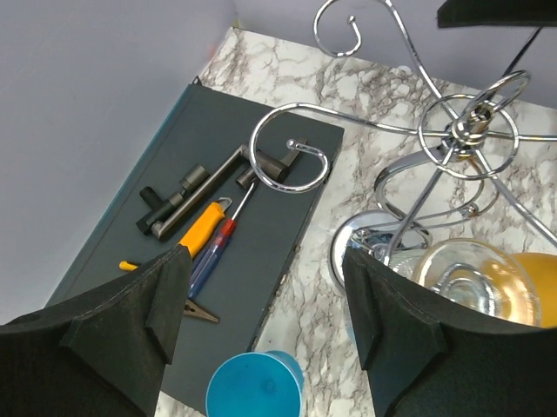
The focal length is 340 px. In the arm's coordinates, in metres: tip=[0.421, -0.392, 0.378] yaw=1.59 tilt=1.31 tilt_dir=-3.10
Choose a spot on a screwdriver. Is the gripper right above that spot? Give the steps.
Screwdriver: pixel (204, 267)
Where the gripper would land: (301, 334)
Error right in the image ≈ -0.125 m
Error up in the image ≈ 0.082 m
Image right, in the arm's axes = (cos(yaw), sin(yaw)) = (cos(1.59), sin(1.59)) = (-0.019, 1.000)
Image up, in the arm's axes = (-sin(yaw), cos(yaw)) = (-1.000, -0.019)
Move = error right * image right + error up * image up = -0.125 * (-0.019, 1.000) + 0.082 * (-1.000, -0.019) = (-0.080, -0.127) m
Goal = tip + move = (0.421, -0.392) + (-0.080, -0.127) = (0.341, -0.519) m
Length of the move = sqrt((-0.080)^2 + (-0.127)^2) = 0.150 m
Lined up (within 0.02 m)? 0.150 >= 0.02, so no
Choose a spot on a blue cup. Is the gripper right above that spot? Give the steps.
Blue cup: pixel (256, 384)
Where the gripper would land: (301, 334)
Error right in the image ≈ -0.049 m
Error up in the image ≈ -0.060 m
Image right, in the arm's axes = (cos(yaw), sin(yaw)) = (cos(1.59), sin(1.59)) = (-0.019, 1.000)
Image up, in the arm's axes = (-sin(yaw), cos(yaw)) = (-1.000, -0.019)
Move = error right * image right + error up * image up = -0.049 * (-0.019, 1.000) + (-0.060) * (-1.000, -0.019) = (0.061, -0.048) m
Goal = tip + move = (0.421, -0.392) + (0.061, -0.048) = (0.482, -0.440) m
Length of the move = sqrt(0.061^2 + (-0.048)^2) = 0.078 m
Lined up (within 0.02 m)? 0.078 >= 0.02, so no
